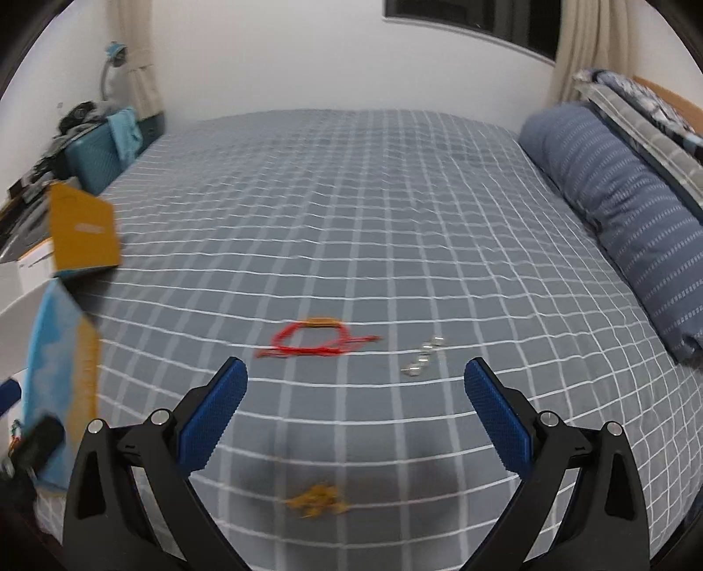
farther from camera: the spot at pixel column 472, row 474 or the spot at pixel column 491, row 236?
the spot at pixel column 491, row 236
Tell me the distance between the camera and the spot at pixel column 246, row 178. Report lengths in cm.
55.6 cm
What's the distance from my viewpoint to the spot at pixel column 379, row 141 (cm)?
69.0 cm
